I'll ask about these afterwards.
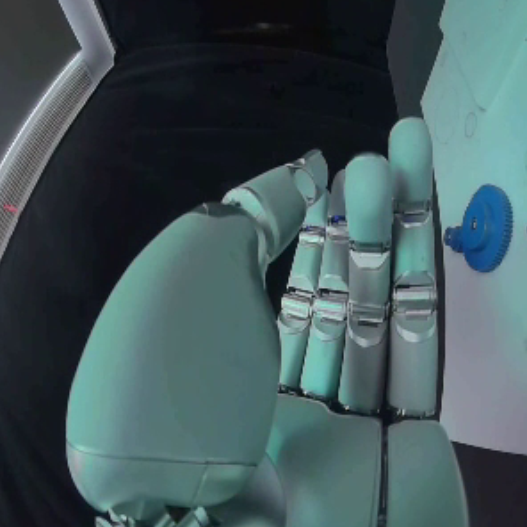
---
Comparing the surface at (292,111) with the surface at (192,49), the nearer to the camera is the surface at (292,111).
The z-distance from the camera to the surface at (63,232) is 30.2 in.
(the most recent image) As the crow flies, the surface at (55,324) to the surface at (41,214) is 17.6 in.
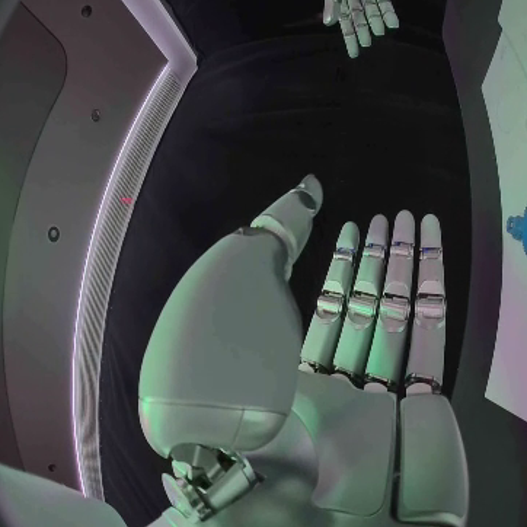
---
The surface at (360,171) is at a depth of 23.3 in.
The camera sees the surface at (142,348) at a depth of 33.3 in.
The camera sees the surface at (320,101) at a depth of 27.5 in.
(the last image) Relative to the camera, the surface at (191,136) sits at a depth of 38.8 in.
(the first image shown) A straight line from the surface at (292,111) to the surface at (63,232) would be 38.6 in long.
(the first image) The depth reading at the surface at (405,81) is 15.3 in.
